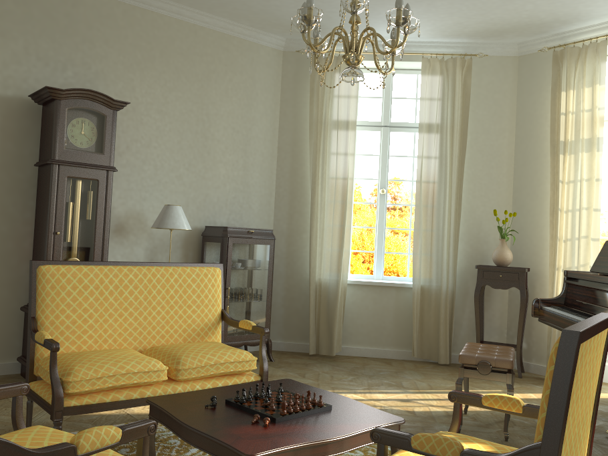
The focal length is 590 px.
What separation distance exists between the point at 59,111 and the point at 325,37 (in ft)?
9.03

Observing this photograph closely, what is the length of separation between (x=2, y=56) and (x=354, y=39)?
3523mm

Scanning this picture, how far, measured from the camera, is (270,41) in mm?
6758

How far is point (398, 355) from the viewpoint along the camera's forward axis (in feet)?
22.0

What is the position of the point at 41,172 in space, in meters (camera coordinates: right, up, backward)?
(-2.22, 0.47, -5.01)

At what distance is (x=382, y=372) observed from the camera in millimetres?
5978

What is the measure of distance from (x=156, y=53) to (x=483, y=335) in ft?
15.2

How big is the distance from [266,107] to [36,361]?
13.7 feet

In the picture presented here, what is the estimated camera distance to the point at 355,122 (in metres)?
6.67

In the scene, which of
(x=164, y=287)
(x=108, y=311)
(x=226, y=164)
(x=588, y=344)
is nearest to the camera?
(x=588, y=344)

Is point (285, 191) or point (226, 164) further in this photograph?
point (285, 191)

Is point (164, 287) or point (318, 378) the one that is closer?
point (164, 287)

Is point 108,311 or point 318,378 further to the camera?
point 318,378

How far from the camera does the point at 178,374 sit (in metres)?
3.44

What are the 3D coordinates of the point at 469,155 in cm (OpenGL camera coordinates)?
(188, 82, -671)

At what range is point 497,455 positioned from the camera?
5.60 ft

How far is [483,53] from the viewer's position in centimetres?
671

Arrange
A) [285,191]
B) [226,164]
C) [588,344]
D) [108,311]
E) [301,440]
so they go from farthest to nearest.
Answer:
[285,191] → [226,164] → [108,311] → [301,440] → [588,344]

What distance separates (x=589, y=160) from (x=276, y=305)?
364 cm

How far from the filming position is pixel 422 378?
19.1 feet

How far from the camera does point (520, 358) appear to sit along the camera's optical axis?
632 centimetres

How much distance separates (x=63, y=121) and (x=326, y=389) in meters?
3.18

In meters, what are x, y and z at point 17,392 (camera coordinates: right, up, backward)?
(-1.06, -0.61, -2.20)
